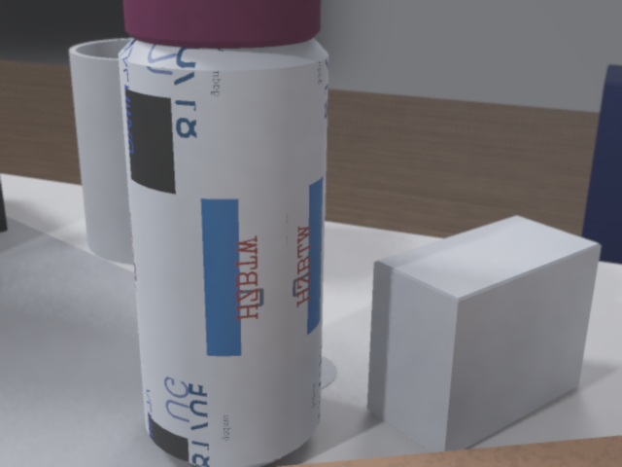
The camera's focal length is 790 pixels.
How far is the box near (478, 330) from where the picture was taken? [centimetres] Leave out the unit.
25.3
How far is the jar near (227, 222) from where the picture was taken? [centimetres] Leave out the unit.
22.0
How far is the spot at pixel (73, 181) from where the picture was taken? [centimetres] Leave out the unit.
311.3
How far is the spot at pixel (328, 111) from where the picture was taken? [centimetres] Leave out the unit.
435.1
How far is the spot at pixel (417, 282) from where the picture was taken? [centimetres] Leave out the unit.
25.4
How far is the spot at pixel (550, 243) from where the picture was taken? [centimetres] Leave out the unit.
28.6
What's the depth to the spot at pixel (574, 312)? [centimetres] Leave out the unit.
28.9
